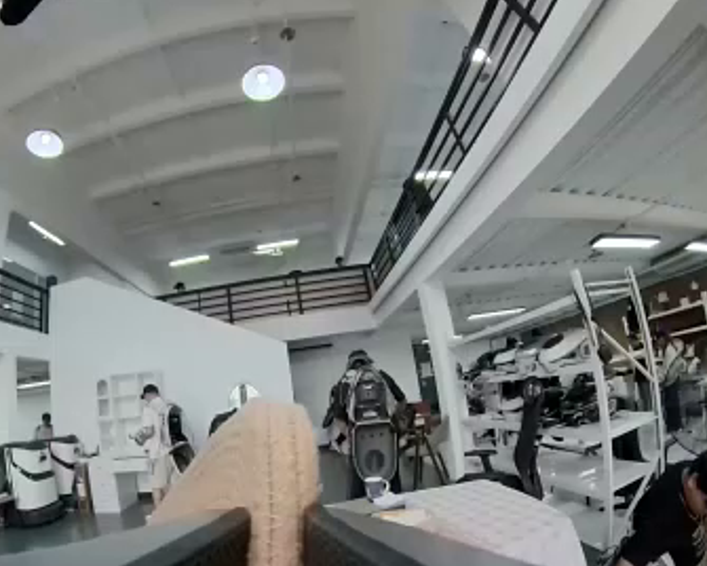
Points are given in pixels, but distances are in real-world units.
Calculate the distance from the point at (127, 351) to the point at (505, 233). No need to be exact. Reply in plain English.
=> A string stretched from the point at (127, 351) to the point at (505, 233) would measure 5.1 meters.
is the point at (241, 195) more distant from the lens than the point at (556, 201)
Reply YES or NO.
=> YES.
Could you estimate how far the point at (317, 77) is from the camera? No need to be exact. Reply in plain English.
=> The scene depth at the point at (317, 77) is 5.3 meters.
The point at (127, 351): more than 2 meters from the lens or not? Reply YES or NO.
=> YES.
